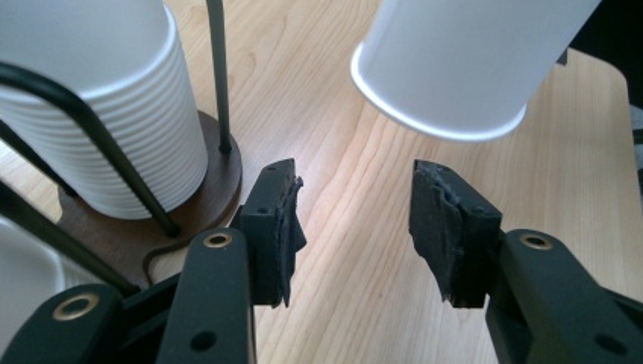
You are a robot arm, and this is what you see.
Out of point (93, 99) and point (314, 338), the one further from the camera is point (314, 338).
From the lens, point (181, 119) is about 6.1in away.
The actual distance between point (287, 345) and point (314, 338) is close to 0.6in.
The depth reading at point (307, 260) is 8.0in.
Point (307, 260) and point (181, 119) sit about 4.3in from each other.
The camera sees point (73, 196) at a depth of 7.5in.
